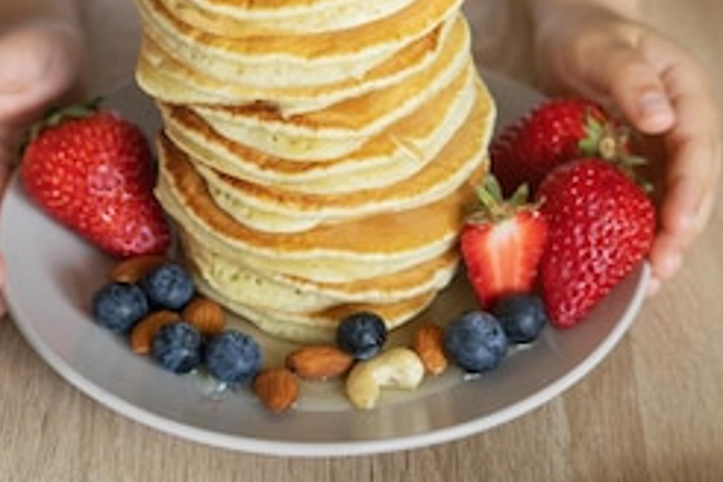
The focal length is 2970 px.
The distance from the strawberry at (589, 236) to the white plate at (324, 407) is 0.100 metres.
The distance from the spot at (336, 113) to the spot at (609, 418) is 0.134 metres.
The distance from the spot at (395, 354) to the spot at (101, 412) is 0.094 metres.
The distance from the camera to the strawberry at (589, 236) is 0.925 metres.
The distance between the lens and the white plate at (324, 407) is 0.904 metres.
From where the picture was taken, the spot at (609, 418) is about 0.924 metres away.
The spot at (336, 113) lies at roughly 0.884 metres from the camera.
